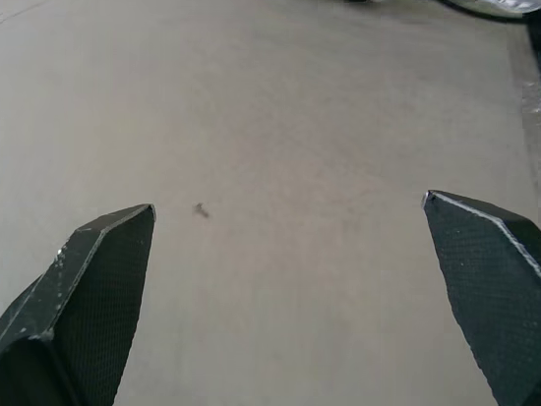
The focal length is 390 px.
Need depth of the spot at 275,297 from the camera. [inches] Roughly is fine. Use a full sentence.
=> The camera is separated from the spot at 275,297 by 6 in.
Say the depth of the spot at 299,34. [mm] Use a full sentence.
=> From the viewpoint of this photo, the spot at 299,34 is 314 mm away.
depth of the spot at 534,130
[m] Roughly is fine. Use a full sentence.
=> The distance from the camera to the spot at 534,130 is 0.25 m.
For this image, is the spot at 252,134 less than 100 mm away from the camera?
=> Nope
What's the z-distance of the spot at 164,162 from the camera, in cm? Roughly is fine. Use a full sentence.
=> The range from the camera to the spot at 164,162 is 21 cm.
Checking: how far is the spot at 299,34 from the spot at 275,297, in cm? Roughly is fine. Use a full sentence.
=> The vector from the spot at 299,34 to the spot at 275,297 has a length of 24 cm.
